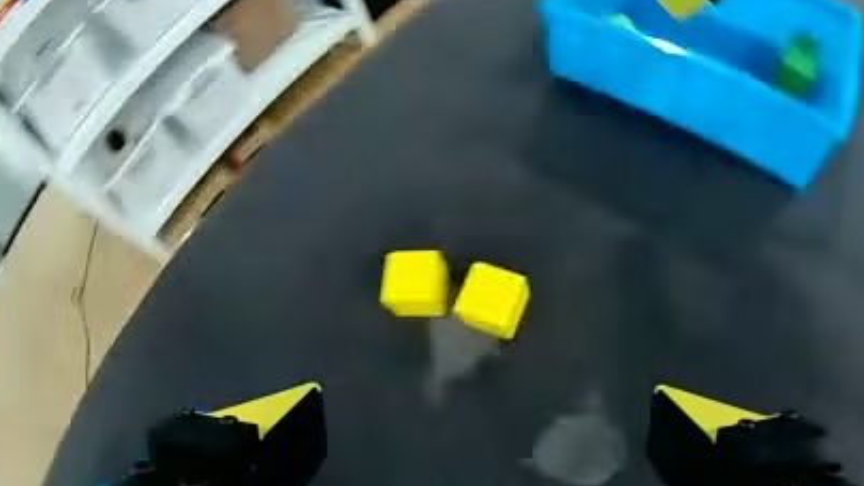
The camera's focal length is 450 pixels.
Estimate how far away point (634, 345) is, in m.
0.243
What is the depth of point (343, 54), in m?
1.566
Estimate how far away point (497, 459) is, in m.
0.226
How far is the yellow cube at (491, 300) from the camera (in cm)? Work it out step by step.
Physical size ≈ 3.4 cm
Endpoints: (481, 328), (504, 270)
Size in the image = √((504 − 481)² + (328 − 270)²) = 62 px
Depth = focal length × physical size / size in the image = 450 × 3.4 / 62 = 24.7 cm
